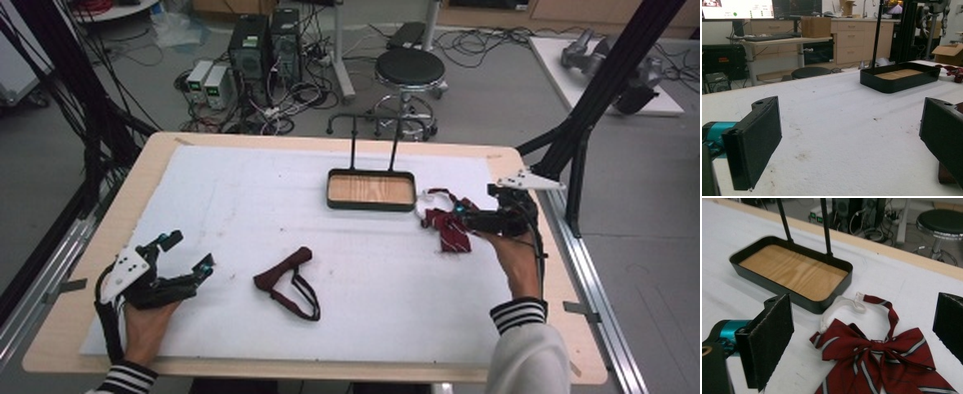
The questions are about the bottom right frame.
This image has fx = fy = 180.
Prompt: What's the camera depth reading for the spot at pixel column 795, row 326 in mm? Format: JSON
Response: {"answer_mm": 246}

Prompt: Under 200 mm from the camera, the tray at column 795, row 270? Format: JSON
Response: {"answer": false}

Prompt: Next: depth of the spot at pixel column 710, row 269 minus depth of the spot at pixel column 753, row 275. Give it in mm. Format: JSON
Response: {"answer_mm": 49}

Prompt: what is distance of the spot at pixel column 954, row 338 to the camera
Give it in mm. Format: JSON
Response: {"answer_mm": 79}

